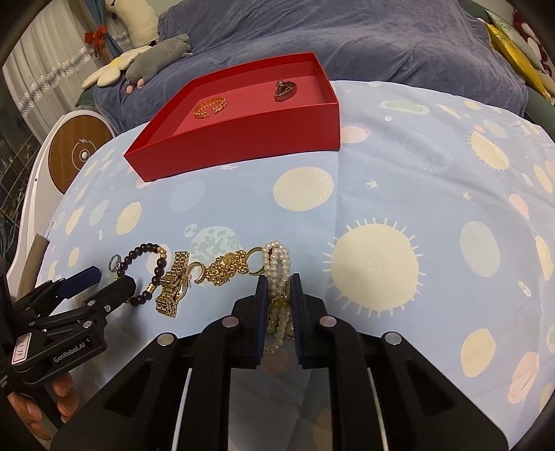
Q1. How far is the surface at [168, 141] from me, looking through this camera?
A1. ~18.2 cm.

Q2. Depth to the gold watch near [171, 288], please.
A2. ~13.9 cm.

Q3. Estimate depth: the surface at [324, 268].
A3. ~13.3 cm.

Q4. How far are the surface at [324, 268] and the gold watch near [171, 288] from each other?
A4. ~11.0 cm.

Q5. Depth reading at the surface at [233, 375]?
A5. ~10.5 cm.

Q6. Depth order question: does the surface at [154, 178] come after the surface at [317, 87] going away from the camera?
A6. No.

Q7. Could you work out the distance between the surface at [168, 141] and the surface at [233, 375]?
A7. ~20.9 cm.

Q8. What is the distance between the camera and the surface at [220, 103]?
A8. ~29.8 cm.

